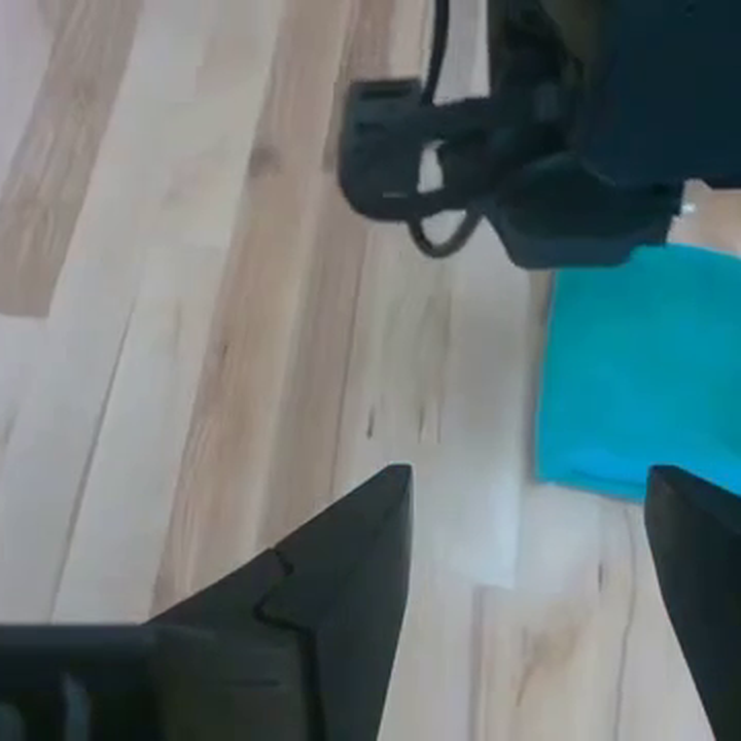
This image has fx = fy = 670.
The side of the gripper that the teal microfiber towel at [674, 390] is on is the right.
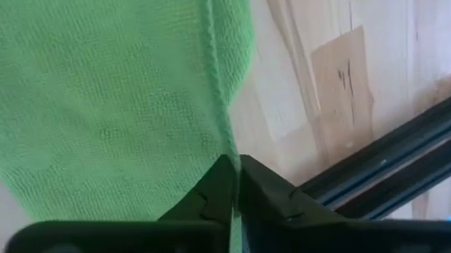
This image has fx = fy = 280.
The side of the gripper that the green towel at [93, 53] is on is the left.
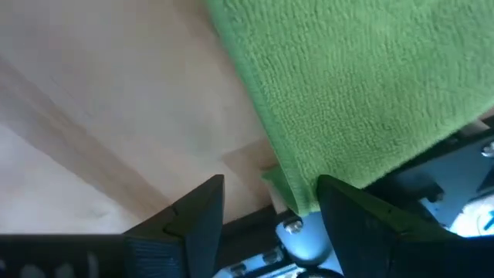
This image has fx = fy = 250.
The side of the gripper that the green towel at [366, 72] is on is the right.
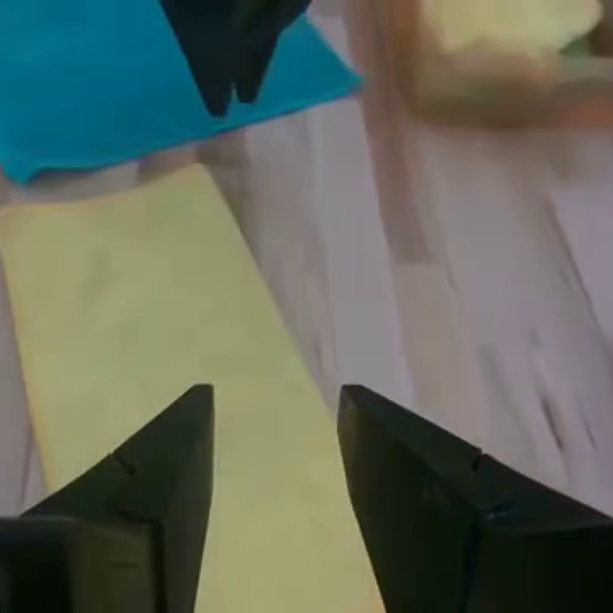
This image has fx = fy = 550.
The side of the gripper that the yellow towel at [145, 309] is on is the left.
